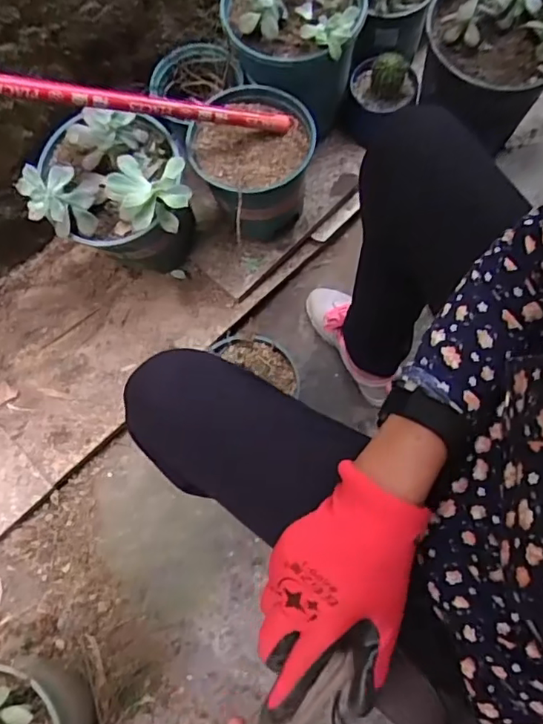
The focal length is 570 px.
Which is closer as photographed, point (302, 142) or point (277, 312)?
point (302, 142)

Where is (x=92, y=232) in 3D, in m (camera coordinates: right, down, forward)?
(-0.248, -0.180, 0.794)

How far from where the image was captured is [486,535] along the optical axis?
39.8 centimetres

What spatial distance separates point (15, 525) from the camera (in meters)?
0.893

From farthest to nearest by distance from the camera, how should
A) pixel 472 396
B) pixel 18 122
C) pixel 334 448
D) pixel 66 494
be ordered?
pixel 66 494 > pixel 18 122 > pixel 334 448 > pixel 472 396

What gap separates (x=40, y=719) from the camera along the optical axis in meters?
0.665

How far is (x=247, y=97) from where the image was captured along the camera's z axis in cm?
80.9

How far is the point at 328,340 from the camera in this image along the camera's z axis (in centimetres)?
95.4

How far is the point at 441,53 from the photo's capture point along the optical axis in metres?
0.800

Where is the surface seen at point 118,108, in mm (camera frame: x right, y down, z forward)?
(-190, -314, 709)

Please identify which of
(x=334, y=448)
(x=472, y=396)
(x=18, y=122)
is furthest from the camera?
(x=18, y=122)

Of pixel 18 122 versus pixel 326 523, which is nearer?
pixel 326 523

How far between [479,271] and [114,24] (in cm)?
63.4

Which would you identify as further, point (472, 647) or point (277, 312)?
point (277, 312)

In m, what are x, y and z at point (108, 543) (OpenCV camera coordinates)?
(-0.253, 0.281, 0.890)

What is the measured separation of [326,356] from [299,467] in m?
0.462

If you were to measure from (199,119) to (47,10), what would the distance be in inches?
8.54

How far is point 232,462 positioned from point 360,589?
0.573ft

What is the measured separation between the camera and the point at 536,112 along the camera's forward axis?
3.204 ft

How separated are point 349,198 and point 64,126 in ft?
1.477

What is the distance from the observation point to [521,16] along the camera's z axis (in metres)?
0.809

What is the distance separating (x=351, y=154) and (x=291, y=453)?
61.2 centimetres

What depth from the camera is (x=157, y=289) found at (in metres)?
0.975
